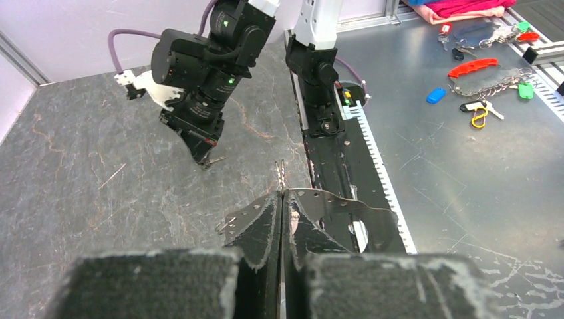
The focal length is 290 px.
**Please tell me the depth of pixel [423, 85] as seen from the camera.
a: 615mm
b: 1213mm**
a

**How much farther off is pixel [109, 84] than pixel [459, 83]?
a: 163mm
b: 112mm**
a

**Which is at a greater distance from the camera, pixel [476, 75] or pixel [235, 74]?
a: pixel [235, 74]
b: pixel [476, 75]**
b

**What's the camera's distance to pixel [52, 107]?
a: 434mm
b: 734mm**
b

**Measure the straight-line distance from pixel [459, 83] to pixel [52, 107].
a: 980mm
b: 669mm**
a

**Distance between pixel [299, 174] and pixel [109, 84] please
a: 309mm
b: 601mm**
b

